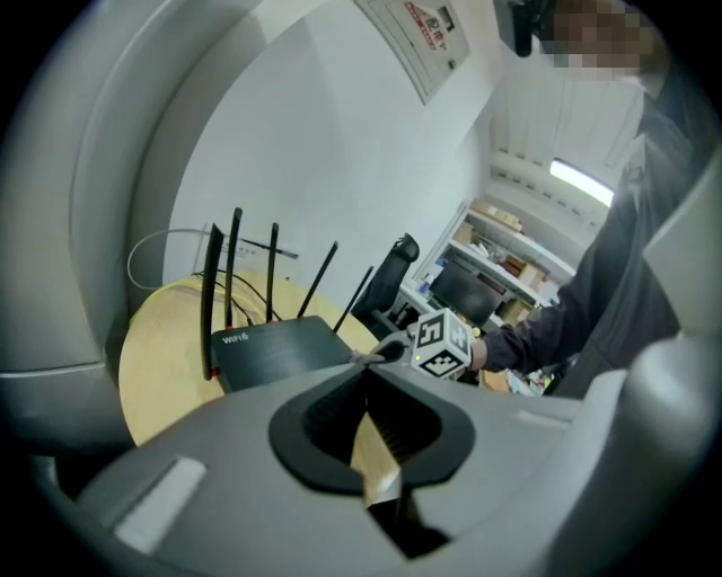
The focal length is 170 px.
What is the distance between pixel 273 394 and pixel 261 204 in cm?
49.5

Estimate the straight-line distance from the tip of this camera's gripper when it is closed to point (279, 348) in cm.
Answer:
21.0

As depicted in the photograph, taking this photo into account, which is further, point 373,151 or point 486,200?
point 486,200

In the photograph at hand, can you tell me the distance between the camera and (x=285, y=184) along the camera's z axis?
40.8 cm

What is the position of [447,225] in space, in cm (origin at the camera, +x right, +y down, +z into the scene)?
(92.0, -67.2, 169.1)

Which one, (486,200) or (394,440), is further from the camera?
(486,200)

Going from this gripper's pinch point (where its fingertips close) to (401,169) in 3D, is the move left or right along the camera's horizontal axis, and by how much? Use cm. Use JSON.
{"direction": "right", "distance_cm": 15.0}

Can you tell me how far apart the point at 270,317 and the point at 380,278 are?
909mm

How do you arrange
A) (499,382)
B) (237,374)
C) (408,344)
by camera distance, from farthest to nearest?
(499,382) → (408,344) → (237,374)

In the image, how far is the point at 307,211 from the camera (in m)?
0.499

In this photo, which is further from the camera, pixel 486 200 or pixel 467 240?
pixel 486 200

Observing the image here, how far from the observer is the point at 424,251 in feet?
5.597

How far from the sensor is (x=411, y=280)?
6.177 feet

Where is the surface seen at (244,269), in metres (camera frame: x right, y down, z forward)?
(-0.358, -0.053, 0.453)

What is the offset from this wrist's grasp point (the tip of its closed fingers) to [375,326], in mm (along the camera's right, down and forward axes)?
(61, 169, 842)

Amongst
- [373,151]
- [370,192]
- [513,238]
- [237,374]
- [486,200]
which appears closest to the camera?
[237,374]

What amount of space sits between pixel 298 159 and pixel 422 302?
1359mm

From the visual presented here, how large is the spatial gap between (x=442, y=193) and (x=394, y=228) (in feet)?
2.846

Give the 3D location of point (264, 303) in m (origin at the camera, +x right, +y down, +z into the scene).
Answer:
(-0.246, 0.041, 0.390)

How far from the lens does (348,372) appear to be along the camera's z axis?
0.092 m

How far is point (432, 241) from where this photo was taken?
1.699 m

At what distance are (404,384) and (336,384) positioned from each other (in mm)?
34

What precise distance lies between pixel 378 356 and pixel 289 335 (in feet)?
0.574

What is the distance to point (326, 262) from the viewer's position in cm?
33.8

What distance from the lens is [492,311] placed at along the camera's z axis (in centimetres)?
137.7

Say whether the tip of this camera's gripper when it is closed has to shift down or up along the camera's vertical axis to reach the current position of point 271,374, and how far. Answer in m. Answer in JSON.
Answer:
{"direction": "down", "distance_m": 0.069}

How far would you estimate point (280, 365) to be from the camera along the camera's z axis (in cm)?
22.8
